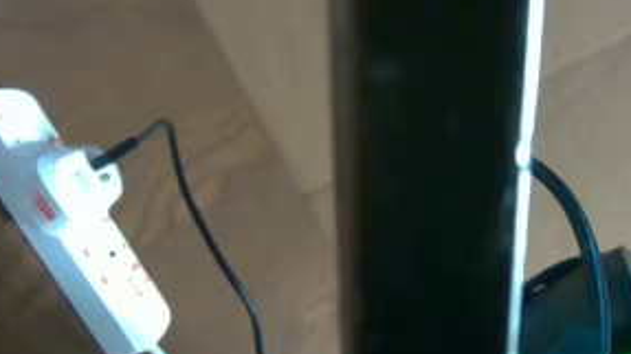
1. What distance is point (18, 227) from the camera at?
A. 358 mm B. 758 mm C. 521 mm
C.
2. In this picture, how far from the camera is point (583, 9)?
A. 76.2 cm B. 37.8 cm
A.
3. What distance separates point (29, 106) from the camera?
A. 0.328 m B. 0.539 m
B.
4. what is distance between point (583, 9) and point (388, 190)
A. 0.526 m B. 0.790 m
B.
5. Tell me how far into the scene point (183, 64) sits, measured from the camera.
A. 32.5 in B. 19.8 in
A.
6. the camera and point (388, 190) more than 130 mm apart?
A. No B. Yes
A.
